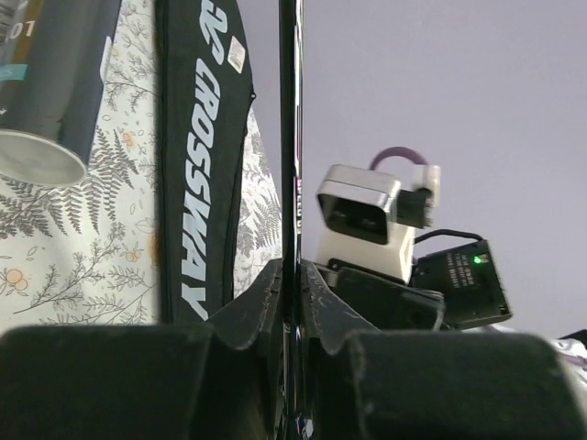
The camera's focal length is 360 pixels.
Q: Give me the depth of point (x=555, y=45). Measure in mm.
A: 579 mm
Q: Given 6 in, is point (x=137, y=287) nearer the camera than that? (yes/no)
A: No
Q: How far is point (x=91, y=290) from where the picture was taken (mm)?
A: 299 mm
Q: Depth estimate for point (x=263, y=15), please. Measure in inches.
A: 27.6 in
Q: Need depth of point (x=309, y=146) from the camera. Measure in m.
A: 0.747 m
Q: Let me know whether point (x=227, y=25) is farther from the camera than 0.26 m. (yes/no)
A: Yes
